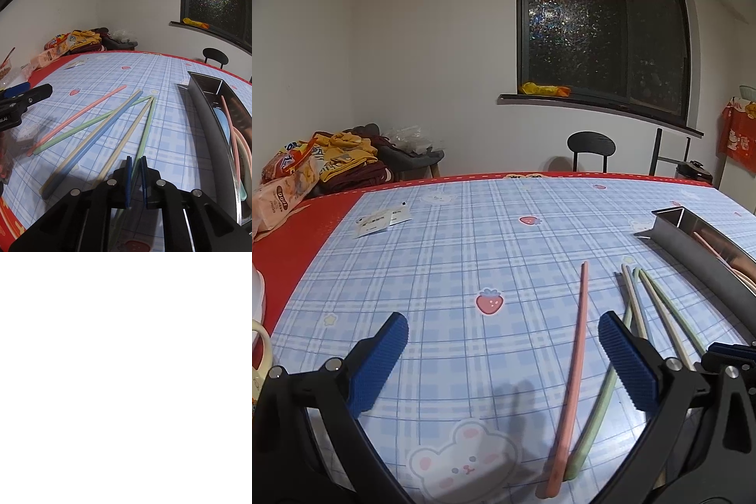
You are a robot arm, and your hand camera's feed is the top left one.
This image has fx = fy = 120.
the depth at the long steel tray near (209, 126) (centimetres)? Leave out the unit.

12.9

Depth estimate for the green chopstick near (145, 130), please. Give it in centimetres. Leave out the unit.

16.1

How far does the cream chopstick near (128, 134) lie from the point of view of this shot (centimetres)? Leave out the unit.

15.9

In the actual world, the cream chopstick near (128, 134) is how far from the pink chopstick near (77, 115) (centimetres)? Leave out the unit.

9.4

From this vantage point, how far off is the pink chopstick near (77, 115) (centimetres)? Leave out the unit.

18.7

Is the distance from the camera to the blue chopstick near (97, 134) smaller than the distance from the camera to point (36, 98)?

No

